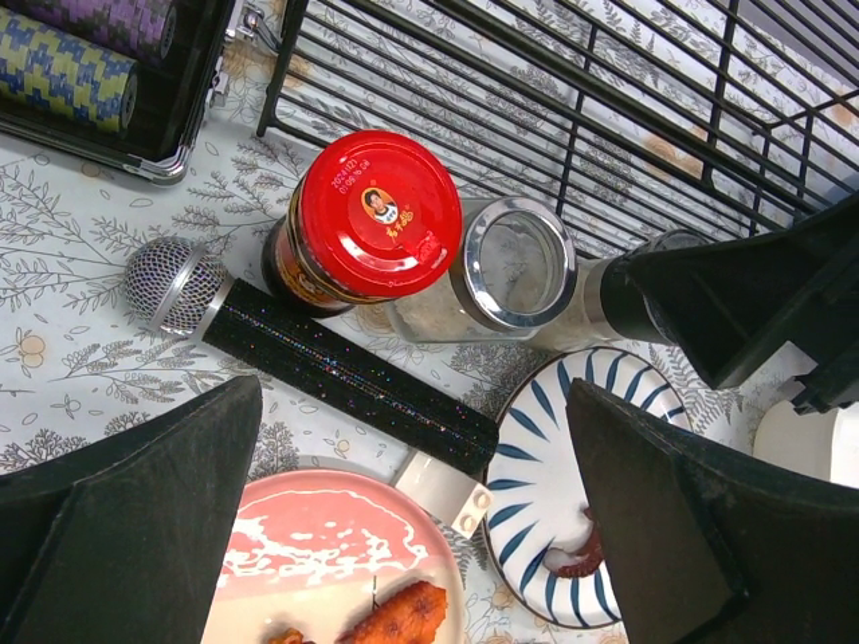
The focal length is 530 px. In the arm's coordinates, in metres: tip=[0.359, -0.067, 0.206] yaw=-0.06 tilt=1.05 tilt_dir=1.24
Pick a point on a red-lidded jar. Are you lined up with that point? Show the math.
Red-lidded jar: pixel (368, 234)
Where the gripper would land, going straight down: (296, 388)
Offset right in the picture ~ 0.002 m
Offset up in the picture ~ 0.058 m
Picture right, in the arm's axes = (cos(yaw), sin(yaw)) = (cos(-0.06), sin(-0.06)) = (0.998, -0.060)
Picture up, in the arm's axes = (-sin(yaw), cos(yaw)) = (0.060, 0.998)
Move = offset right * picture right + offset up * picture up = 0.002 * (0.998, -0.060) + 0.058 * (0.060, 0.998) = (0.005, 0.058) m
Goal = tip + move = (0.359, -0.067) + (0.005, 0.058) = (0.364, -0.009) m
Length of the move = sqrt(0.005**2 + 0.058**2) = 0.058 m
Lined up (within 0.02 m)? 0.058 >= 0.02, so no
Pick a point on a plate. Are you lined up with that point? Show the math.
Plate: pixel (534, 517)
Where the gripper would land, going straight down: (296, 388)
Offset right in the picture ~ 0.174 m
Offset up in the picture ~ -0.090 m
Picture right, in the arm's axes = (cos(yaw), sin(yaw)) = (cos(-0.06), sin(-0.06)) = (0.998, -0.060)
Picture up, in the arm's axes = (-sin(yaw), cos(yaw)) = (0.060, 0.998)
Move = offset right * picture right + offset up * picture up = 0.174 * (0.998, -0.060) + (-0.090) * (0.060, 0.998) = (0.168, -0.100) m
Goal = tip + move = (0.359, -0.067) + (0.168, -0.100) = (0.527, -0.167) m
Length of the move = sqrt(0.168**2 + (-0.100)**2) = 0.196 m
Lined up (within 0.02 m)? 0.196 >= 0.02, so no
